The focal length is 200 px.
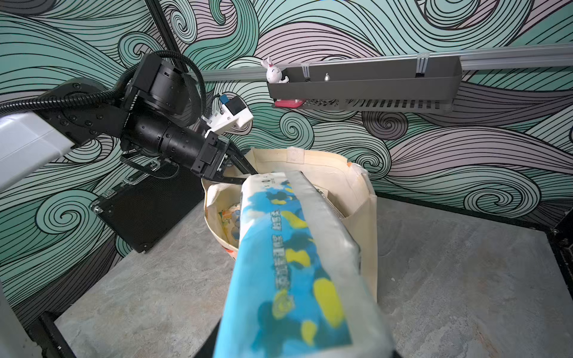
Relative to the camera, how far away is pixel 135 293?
56.0 cm

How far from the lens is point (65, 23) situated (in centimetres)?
53.5

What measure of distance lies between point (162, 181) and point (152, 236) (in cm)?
17.2

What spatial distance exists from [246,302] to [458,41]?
58.3 centimetres

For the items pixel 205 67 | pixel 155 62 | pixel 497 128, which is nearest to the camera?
pixel 155 62

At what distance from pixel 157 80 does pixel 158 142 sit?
0.081 meters

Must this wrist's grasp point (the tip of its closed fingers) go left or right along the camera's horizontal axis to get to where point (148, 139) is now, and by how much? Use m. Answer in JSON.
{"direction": "left", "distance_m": 0.209}

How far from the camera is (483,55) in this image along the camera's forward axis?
395 mm

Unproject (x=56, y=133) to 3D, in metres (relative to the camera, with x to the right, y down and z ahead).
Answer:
(-0.279, -0.048, 0.237)

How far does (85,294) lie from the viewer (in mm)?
582

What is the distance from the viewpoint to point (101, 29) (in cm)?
59.5

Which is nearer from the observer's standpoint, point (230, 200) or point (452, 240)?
point (230, 200)

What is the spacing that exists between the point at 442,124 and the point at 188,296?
78.0cm

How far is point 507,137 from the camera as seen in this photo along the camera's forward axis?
1.511 ft

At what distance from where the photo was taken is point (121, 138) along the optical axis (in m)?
0.282

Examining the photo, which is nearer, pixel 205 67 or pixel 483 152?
pixel 483 152

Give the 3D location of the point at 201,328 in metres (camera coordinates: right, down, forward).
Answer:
(-0.212, 0.331, 0.471)

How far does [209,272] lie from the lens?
0.572 meters

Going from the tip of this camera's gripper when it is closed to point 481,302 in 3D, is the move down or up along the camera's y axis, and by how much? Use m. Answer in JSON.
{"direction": "down", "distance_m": 0.199}

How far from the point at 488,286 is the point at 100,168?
3.581 feet

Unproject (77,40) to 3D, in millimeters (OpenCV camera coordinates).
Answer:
(-598, -355, 559)

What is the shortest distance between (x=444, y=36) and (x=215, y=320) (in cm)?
77.9

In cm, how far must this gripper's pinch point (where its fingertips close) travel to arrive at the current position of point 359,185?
29.4

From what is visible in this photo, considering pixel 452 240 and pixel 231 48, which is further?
pixel 231 48

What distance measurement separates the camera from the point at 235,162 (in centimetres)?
33.5

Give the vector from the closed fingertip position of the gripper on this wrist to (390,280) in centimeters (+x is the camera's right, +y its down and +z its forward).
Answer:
(23.7, 18.3, 38.9)

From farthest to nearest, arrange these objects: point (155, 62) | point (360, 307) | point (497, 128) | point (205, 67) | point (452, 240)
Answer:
point (205, 67), point (452, 240), point (497, 128), point (155, 62), point (360, 307)
